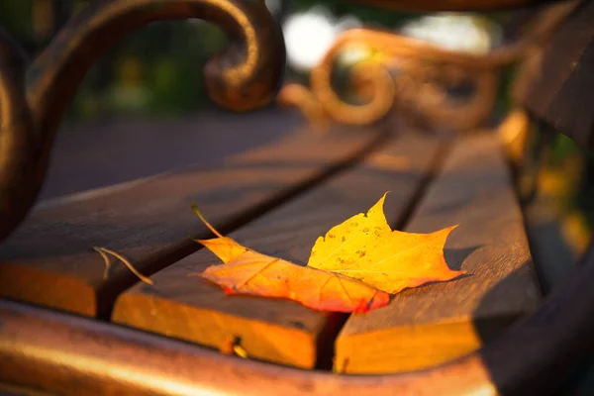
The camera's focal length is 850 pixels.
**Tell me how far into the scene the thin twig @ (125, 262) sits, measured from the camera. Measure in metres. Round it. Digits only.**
0.34

